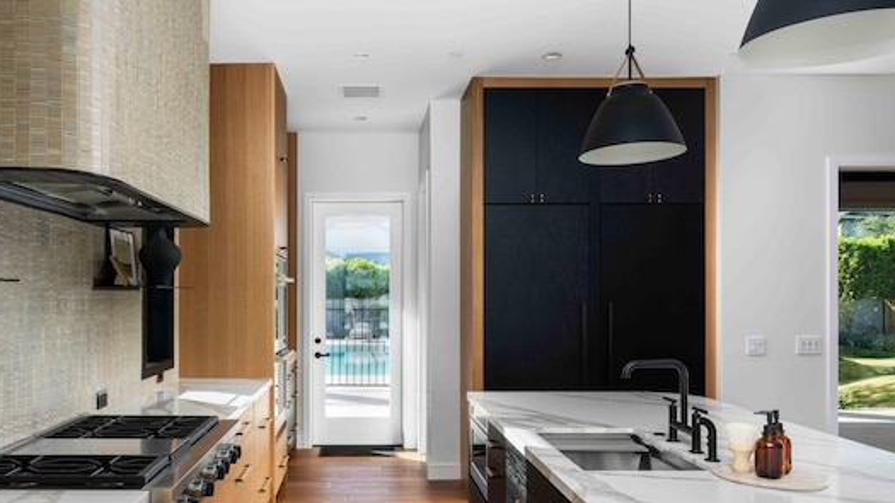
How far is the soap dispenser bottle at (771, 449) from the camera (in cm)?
190.1
